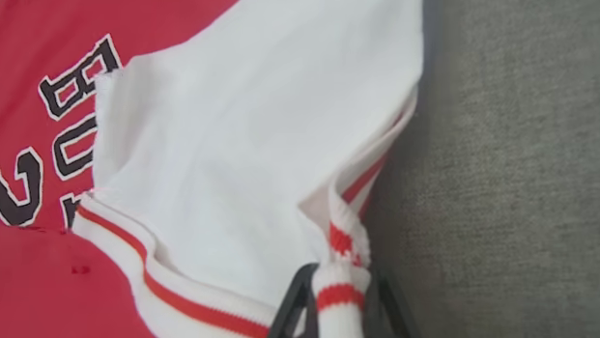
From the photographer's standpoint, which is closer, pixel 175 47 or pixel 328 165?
pixel 328 165

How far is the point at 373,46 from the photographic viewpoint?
5.08 inches

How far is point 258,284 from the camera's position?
0.446 feet

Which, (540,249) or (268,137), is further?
(268,137)

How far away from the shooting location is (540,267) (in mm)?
101

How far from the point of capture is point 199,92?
169 millimetres

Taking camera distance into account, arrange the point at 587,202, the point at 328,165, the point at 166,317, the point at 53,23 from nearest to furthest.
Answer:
the point at 587,202, the point at 328,165, the point at 166,317, the point at 53,23

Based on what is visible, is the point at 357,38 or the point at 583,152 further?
the point at 357,38

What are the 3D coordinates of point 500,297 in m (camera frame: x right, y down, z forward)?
(0.046, 0.030, 0.104)

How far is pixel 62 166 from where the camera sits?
0.771 feet

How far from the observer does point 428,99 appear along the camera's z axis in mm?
125

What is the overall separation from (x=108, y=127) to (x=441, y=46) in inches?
4.96

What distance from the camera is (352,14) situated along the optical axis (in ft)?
0.438

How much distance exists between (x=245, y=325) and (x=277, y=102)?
0.215ft

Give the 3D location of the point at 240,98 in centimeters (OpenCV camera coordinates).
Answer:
(-1.8, -2.1, 15.2)

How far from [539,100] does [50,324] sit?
226 millimetres

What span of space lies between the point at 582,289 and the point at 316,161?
2.81 inches

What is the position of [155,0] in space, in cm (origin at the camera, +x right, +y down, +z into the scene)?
(-5.9, -6.8, 21.0)

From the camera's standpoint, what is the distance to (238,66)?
157 millimetres

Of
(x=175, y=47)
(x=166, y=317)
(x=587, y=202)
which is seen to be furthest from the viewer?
(x=175, y=47)

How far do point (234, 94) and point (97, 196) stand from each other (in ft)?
0.269

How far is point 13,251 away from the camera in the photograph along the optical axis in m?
0.250
